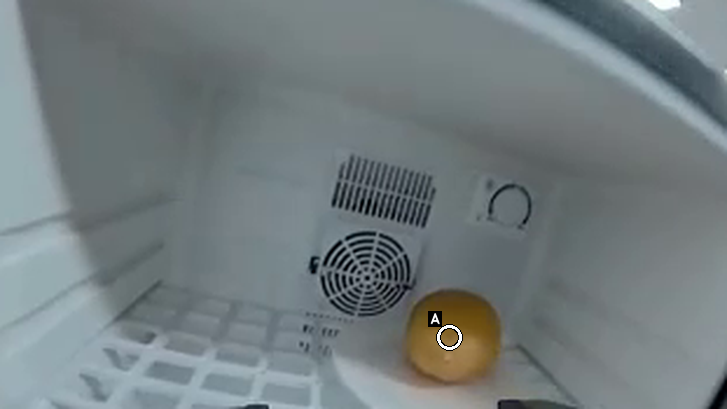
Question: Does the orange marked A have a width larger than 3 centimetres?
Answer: Yes

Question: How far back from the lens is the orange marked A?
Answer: About 22.4 centimetres

